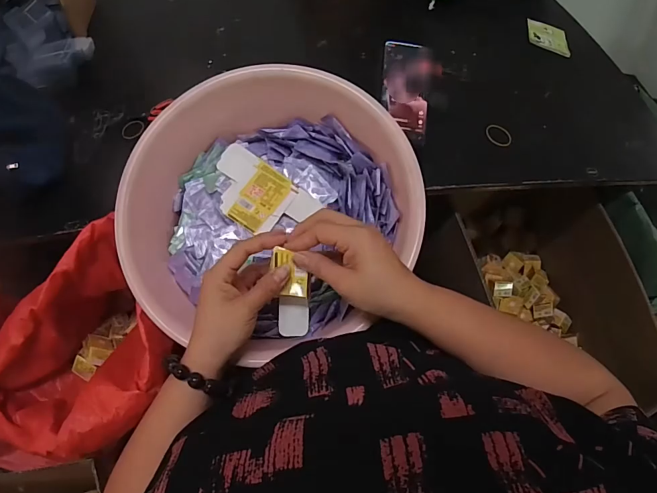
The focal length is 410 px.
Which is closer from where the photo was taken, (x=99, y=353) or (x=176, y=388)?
(x=176, y=388)

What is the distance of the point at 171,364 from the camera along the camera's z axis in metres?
0.349

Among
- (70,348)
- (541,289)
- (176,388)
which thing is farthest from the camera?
(541,289)

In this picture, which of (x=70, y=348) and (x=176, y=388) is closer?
(x=176, y=388)

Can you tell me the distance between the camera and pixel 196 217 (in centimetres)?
52.2

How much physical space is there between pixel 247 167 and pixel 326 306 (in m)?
0.210

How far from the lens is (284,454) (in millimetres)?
230

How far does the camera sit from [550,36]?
2.627ft

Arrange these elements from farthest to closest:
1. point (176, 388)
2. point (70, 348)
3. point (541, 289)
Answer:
point (541, 289)
point (70, 348)
point (176, 388)

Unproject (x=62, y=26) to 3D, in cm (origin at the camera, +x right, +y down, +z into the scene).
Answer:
(-63.5, -56.3, 75.6)

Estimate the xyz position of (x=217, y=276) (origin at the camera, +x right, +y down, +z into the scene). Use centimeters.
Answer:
(-10.5, 2.8, 37.9)

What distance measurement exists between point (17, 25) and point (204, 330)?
94.5 centimetres

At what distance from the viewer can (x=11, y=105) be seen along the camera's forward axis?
568 mm

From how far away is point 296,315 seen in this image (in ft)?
1.462

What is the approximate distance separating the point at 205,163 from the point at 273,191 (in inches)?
4.51

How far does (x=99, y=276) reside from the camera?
0.538 metres

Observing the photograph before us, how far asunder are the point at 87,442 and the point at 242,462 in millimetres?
365

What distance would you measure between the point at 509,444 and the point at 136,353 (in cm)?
51.3

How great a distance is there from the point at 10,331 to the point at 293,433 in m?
0.520

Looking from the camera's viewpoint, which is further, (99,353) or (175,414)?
(99,353)

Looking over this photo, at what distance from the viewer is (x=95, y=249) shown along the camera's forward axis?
516mm

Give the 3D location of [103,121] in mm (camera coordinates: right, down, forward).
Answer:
(-435, -253, 698)

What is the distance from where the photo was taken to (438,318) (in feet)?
1.156
